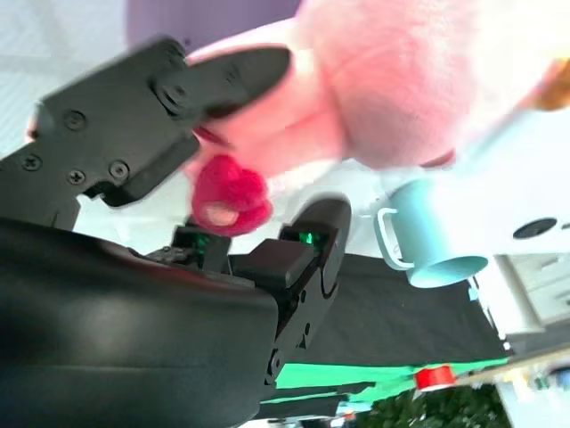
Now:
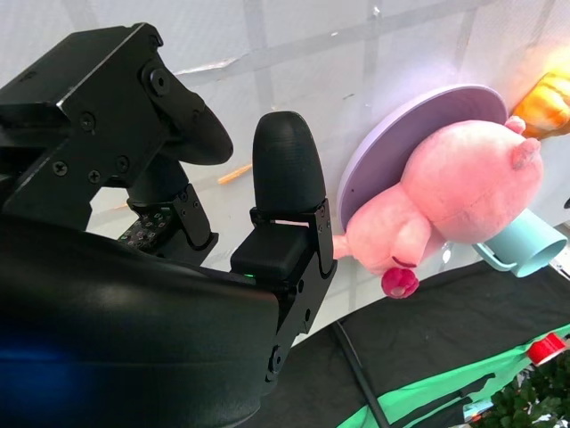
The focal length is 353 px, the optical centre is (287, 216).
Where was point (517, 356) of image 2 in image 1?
[404, 375]
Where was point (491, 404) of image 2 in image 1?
[369, 408]
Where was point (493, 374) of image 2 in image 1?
[374, 384]
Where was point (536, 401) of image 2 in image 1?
[421, 417]
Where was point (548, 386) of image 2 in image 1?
[438, 409]
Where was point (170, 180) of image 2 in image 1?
moved
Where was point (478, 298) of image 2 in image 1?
[392, 304]
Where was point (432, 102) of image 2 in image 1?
out of view
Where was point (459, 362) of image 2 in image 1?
[340, 359]
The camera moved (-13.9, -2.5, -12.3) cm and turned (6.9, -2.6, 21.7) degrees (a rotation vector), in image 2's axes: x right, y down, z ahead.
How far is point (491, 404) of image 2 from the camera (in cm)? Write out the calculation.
Same point in image 1: (369, 408)
Lens distortion: small
Without the rotation = (369, 408) rotated by (-6.9, 2.6, -21.7) degrees = (472, 417)
Parallax in x = 472 - 491 = -19 px
Pixels from centre = 472 - 287 = 185 px
Depth = (focal length * move right - pixels from centre * move ahead) / parallax = (353 * (-13.9) - 185 * (-12.3)) / (-19) = (-4906.7 - (-2275.5)) / (-19) = -2631.2 / (-19) = 138.5 cm
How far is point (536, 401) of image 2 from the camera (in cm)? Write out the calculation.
Same point in image 1: (421, 417)
Lens distortion: small
Without the rotation = (421, 417) rotated by (-6.9, 2.6, -21.7) degrees = (530, 407)
Parallax in x = 530 - 536 = -6 px, too small to triangulate
Estimated depth: about 299.4 cm
